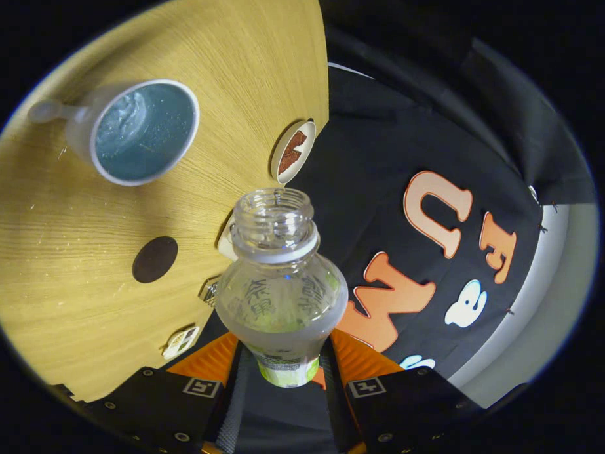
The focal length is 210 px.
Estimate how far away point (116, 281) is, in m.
0.25
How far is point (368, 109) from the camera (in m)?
0.73
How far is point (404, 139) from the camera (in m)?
0.70
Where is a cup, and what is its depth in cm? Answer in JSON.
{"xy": [141, 132], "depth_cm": 12.7}
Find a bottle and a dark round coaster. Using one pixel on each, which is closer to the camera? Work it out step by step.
Bottle: pixel (282, 302), depth ≈ 8.3 cm
Dark round coaster: pixel (155, 260), depth ≈ 33.1 cm
Compare the depths: 8.3 < 33.1
Answer: bottle
